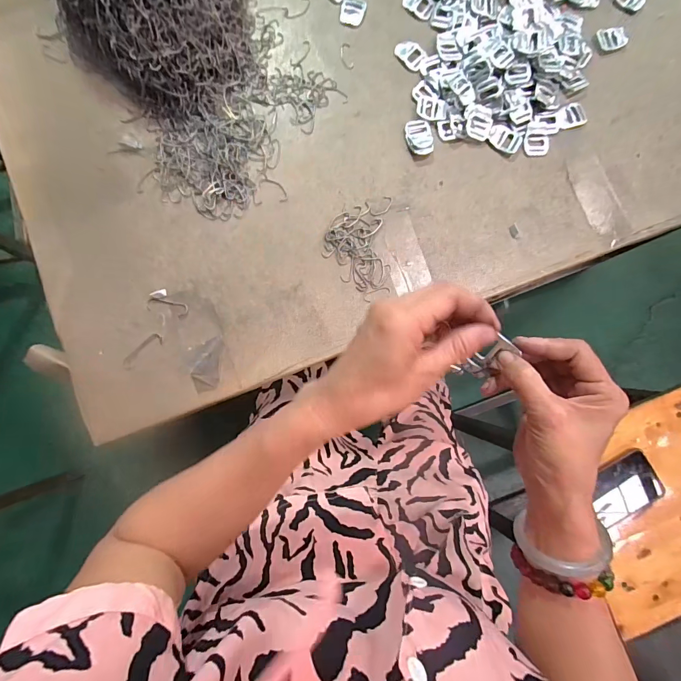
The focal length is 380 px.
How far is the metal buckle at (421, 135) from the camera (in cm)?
45.6
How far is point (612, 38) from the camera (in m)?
0.481
